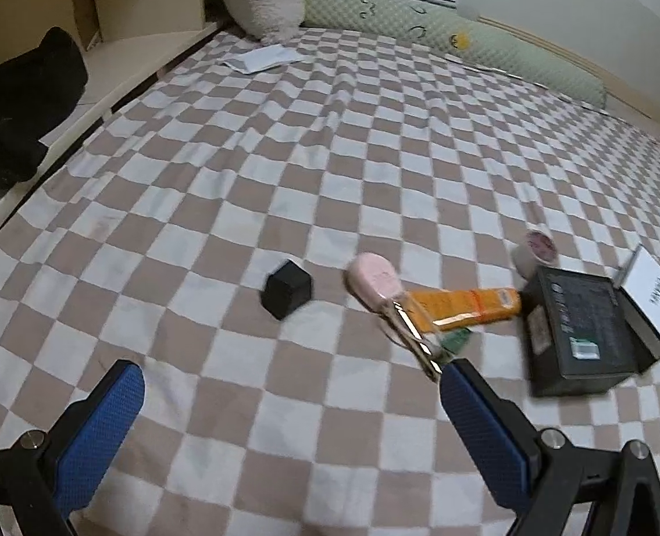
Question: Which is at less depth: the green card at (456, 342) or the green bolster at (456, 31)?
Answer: the green card

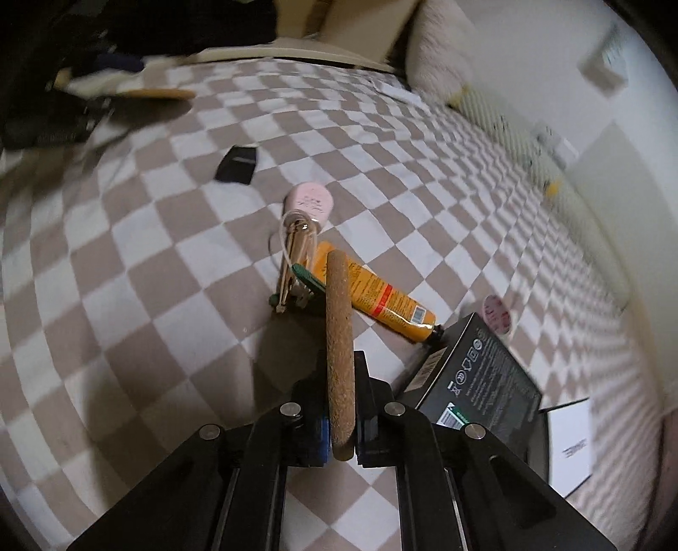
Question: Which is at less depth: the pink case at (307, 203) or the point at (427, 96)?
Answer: the pink case at (307, 203)

